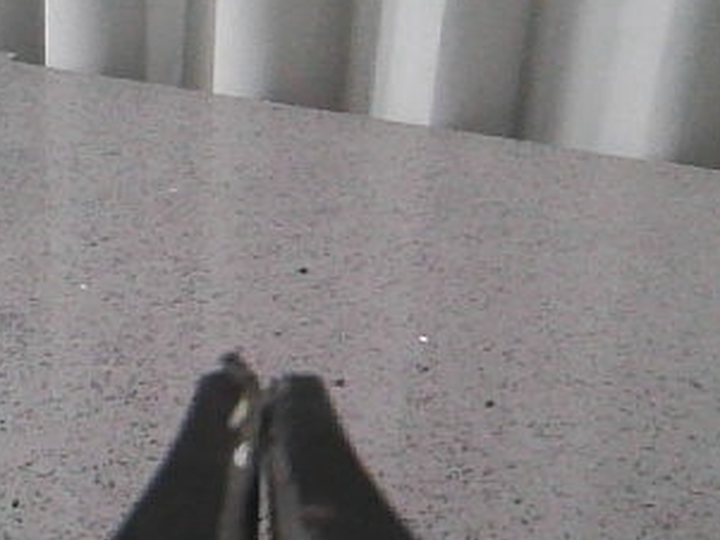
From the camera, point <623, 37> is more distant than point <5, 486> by 30 cm.
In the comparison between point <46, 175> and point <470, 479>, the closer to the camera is point <470, 479>.
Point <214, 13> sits 76 cm from the camera.
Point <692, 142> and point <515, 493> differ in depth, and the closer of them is point <515, 493>.
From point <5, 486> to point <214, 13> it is 43 cm.
